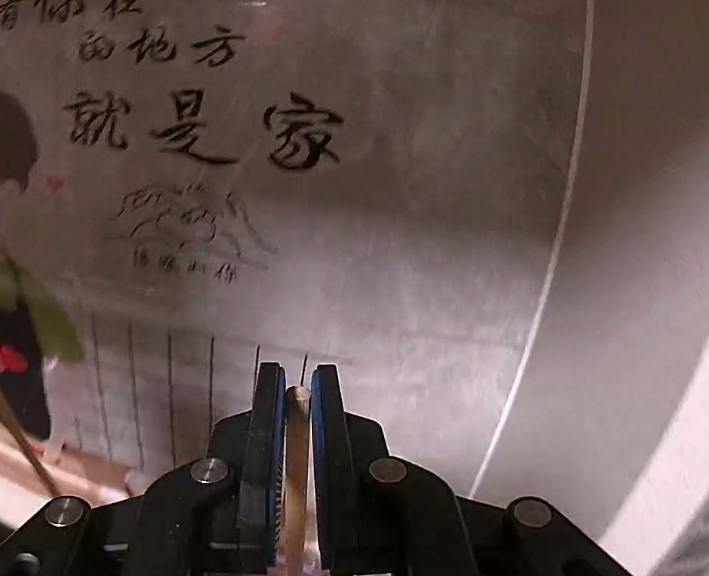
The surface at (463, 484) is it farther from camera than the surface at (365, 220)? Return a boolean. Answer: true
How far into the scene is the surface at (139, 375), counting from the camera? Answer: 41.1 centimeters
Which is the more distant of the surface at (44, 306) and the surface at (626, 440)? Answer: the surface at (44, 306)
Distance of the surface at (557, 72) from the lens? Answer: 29.6 centimeters
